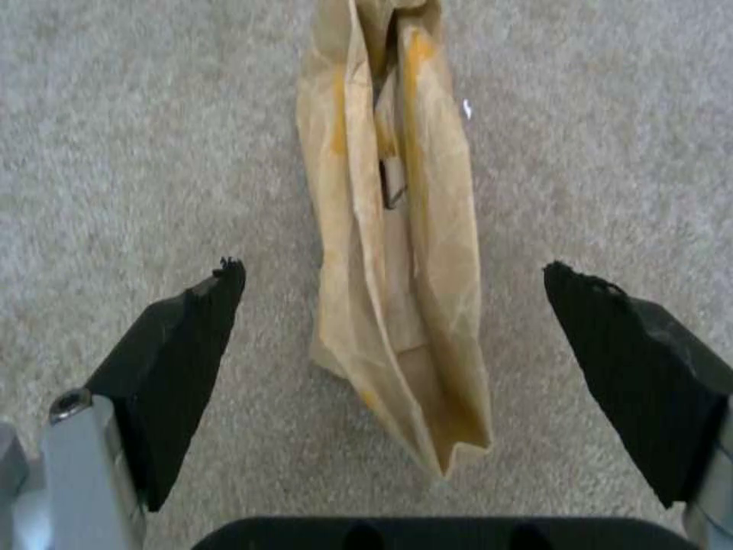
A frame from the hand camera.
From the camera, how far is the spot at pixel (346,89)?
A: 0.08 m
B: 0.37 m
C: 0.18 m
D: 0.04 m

C: 0.18 m

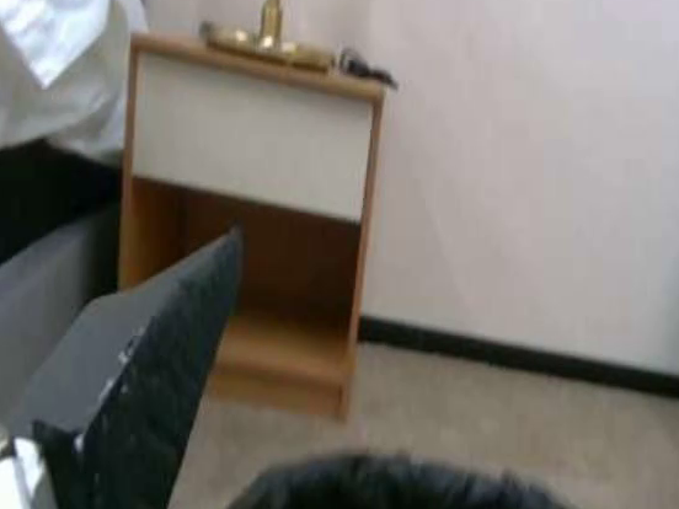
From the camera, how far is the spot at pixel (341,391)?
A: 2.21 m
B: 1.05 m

B: 1.05 m

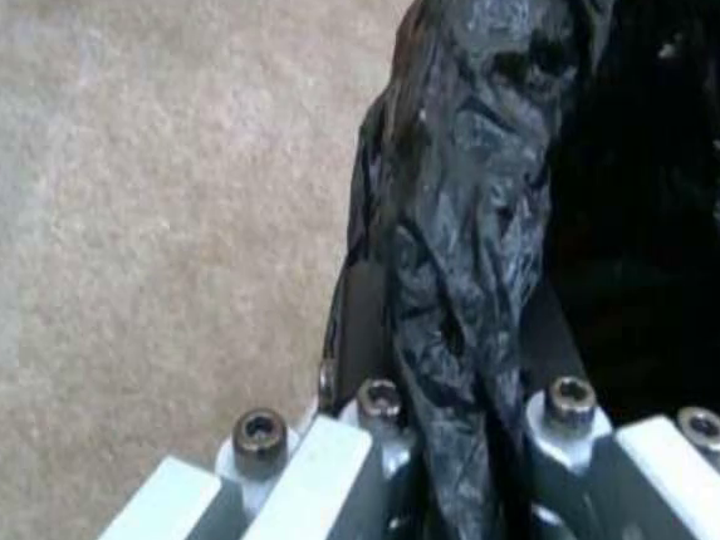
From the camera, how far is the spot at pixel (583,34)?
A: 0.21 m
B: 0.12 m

B: 0.12 m

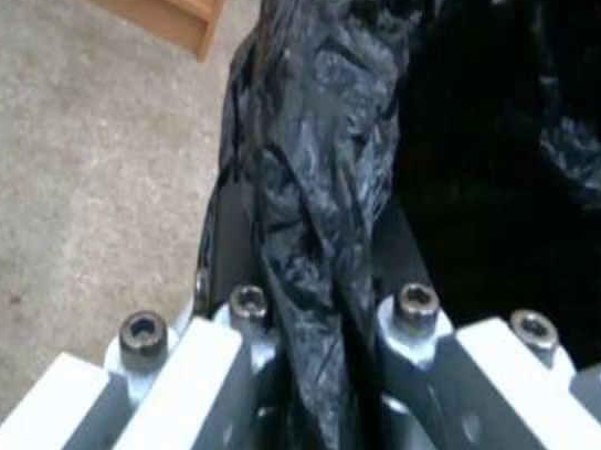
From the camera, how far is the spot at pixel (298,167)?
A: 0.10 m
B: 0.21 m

A: 0.10 m

